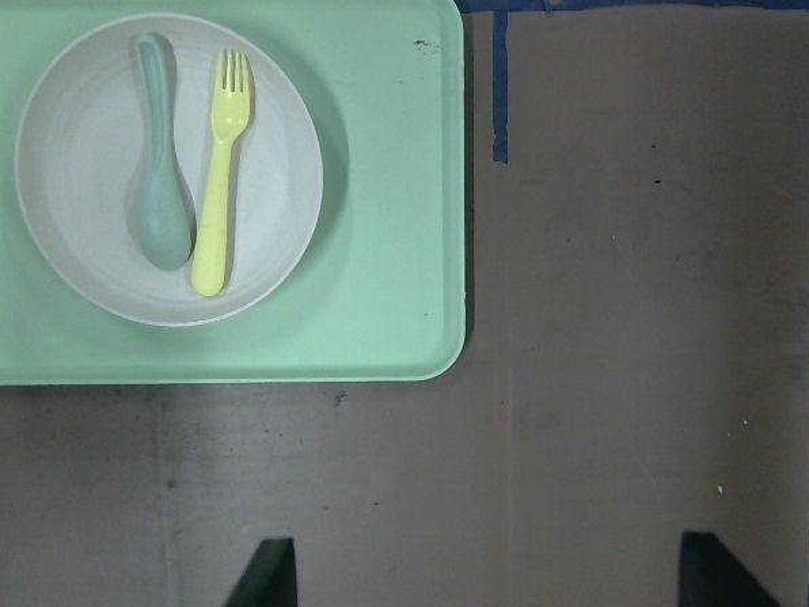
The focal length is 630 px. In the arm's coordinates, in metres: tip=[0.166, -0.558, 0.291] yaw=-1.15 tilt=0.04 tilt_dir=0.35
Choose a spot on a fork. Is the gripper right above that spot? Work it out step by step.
Fork: pixel (234, 91)
Where the gripper would land: (455, 381)
Offset right in the picture: about -0.145 m
Offset up in the picture: about 0.200 m
Picture right, in the arm's axes = (cos(yaw), sin(yaw)) = (cos(-1.15), sin(-1.15)) = (0.408, -0.913)
Picture up, in the arm's axes = (-sin(yaw), cos(yaw)) = (0.913, 0.408)
Move = offset right * picture right + offset up * picture up = -0.145 * (0.408, -0.913) + 0.200 * (0.913, 0.408) = (0.123, 0.214) m
Target = tip + move = (0.166, -0.558) + (0.123, 0.214) = (0.289, -0.344) m
Distance to move = sqrt(0.123^2 + 0.214^2) = 0.247 m
Lined up (within 0.02 m)? 0.247 >= 0.02, so no
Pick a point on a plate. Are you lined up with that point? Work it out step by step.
Plate: pixel (79, 147)
Where the gripper would land: (455, 381)
Offset right in the picture: about -0.253 m
Offset up in the picture: about 0.167 m
Picture right, in the arm's axes = (cos(yaw), sin(yaw)) = (cos(-1.15), sin(-1.15)) = (0.408, -0.913)
Picture up, in the arm's axes = (-sin(yaw), cos(yaw)) = (0.913, 0.408)
Move = offset right * picture right + offset up * picture up = -0.253 * (0.408, -0.913) + 0.167 * (0.913, 0.408) = (0.049, 0.299) m
Target = tip + move = (0.166, -0.558) + (0.049, 0.299) = (0.215, -0.259) m
Distance to move = sqrt(0.049^2 + 0.299^2) = 0.303 m
Lined up (within 0.02 m)? 0.303 >= 0.02, so no
